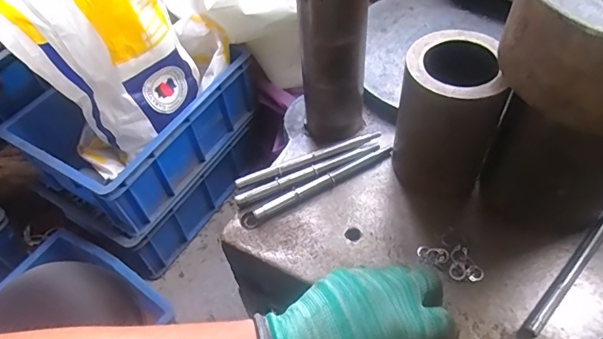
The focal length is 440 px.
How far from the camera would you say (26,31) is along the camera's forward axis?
653 mm

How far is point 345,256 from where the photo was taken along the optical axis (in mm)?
410

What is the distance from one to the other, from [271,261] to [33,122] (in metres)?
0.653

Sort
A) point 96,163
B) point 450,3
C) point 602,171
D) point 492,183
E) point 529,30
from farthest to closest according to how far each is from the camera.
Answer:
point 96,163 > point 450,3 > point 492,183 > point 602,171 > point 529,30

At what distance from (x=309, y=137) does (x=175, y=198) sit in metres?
0.413

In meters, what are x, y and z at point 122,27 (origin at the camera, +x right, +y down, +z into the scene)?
(-0.268, -0.213, 0.663)

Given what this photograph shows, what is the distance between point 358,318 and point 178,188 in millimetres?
597

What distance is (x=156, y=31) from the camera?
2.360ft

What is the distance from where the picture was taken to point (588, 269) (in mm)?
388

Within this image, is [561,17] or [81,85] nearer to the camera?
[561,17]

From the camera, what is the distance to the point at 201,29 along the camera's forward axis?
33.19 inches

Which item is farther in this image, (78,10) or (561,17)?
(78,10)

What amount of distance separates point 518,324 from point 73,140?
2.758 ft

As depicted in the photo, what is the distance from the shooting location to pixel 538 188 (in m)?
0.379

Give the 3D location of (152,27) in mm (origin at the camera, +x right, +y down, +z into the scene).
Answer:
(-238, -227, 707)

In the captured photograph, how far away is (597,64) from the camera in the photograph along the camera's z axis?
256 mm

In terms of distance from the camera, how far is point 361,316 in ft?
0.999

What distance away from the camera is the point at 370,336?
29.9cm

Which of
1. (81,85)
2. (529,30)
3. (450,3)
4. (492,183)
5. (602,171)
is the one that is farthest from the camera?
(81,85)

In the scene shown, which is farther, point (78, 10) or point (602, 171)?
point (78, 10)

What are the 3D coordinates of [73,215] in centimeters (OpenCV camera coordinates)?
(-44.2, 8.8, 85.8)

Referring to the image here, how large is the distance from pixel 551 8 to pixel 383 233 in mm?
236

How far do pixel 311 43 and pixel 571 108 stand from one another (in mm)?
218
